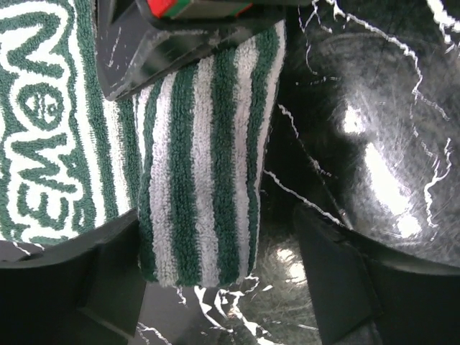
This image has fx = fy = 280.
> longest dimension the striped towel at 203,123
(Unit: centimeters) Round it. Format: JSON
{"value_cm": 9}
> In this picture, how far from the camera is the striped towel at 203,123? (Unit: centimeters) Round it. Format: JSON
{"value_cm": 11}
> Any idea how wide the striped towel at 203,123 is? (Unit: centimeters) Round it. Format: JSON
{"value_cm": 5}
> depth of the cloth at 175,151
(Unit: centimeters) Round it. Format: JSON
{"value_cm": 11}
